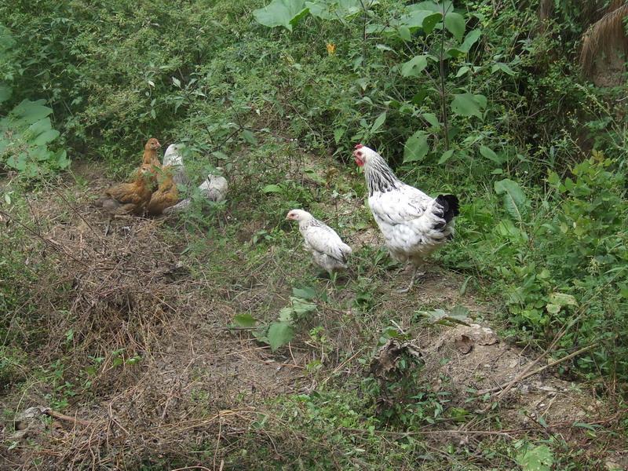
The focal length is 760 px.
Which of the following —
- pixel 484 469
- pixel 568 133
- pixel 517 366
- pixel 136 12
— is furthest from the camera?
pixel 136 12

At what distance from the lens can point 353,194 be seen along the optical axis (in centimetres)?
804

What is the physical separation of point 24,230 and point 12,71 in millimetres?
3003

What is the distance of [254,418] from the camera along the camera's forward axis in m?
4.67

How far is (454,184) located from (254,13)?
139 inches

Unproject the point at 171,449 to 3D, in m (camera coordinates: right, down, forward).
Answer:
(-0.85, 1.28, 4.55)

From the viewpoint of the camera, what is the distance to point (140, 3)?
9430 mm

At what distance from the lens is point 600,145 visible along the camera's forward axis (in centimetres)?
759

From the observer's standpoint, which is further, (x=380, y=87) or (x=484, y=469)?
(x=380, y=87)

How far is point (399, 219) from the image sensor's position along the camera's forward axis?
665 centimetres

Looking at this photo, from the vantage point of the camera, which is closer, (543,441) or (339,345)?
(543,441)

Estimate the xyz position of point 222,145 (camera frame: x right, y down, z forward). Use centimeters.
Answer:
(-95, -93, 791)

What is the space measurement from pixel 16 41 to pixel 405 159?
4.96m

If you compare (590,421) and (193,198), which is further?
(193,198)

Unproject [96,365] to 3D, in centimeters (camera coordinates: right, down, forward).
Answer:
(-167, 99, 584)

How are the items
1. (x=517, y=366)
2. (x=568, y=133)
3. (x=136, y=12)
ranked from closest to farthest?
1. (x=517, y=366)
2. (x=568, y=133)
3. (x=136, y=12)

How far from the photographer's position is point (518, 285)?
613 cm

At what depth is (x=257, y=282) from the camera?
6.73 m

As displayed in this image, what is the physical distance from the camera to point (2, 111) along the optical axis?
9242 millimetres

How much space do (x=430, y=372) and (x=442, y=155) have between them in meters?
3.14

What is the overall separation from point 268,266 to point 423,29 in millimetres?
3127

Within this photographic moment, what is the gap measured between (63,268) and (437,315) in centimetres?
312

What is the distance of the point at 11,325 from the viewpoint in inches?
239
